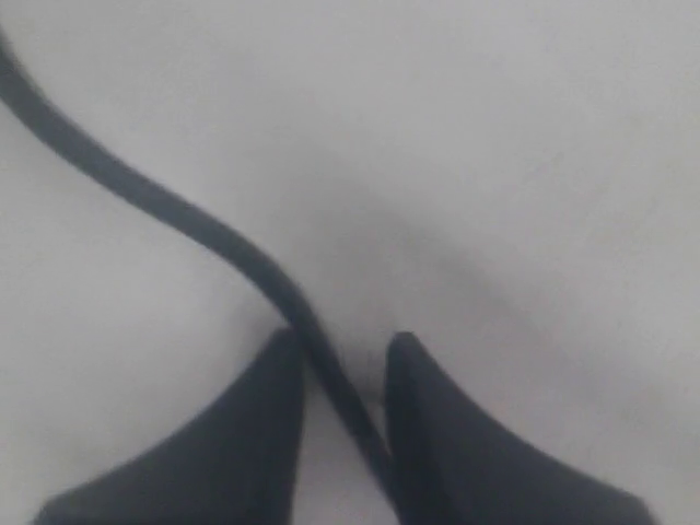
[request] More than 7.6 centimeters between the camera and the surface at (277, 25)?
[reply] yes
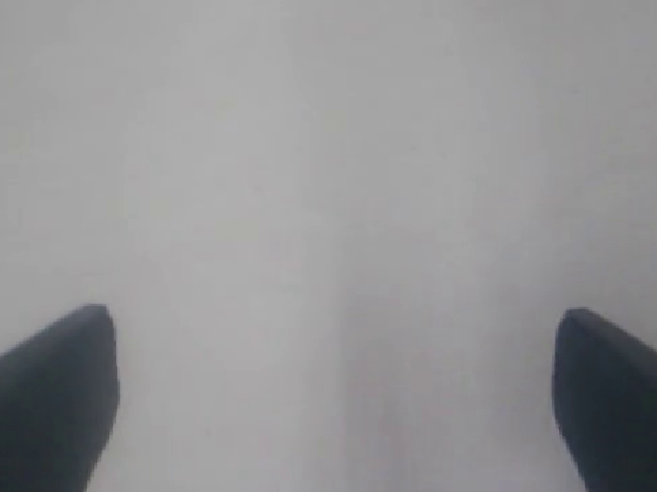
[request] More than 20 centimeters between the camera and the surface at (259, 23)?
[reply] yes
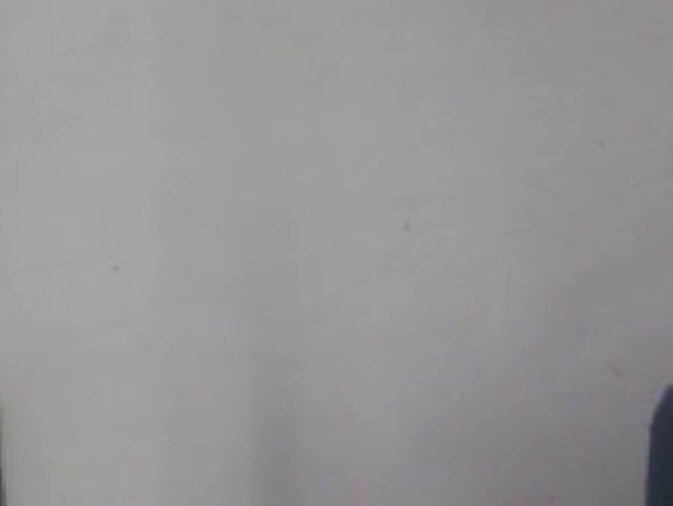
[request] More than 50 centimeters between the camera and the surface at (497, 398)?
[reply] no
